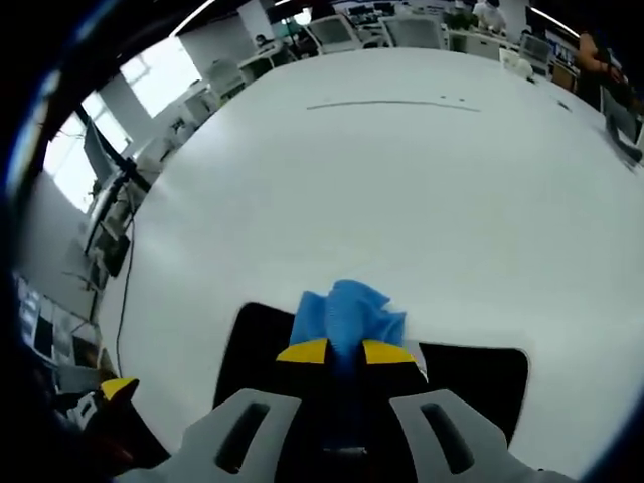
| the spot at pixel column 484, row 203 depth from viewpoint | 0.154 meters |
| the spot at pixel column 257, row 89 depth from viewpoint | 0.555 meters |
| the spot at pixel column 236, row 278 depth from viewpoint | 0.183 meters |
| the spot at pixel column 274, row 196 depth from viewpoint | 0.222 meters |
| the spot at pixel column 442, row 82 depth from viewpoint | 0.294 meters |
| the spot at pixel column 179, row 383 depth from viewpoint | 0.142 meters |
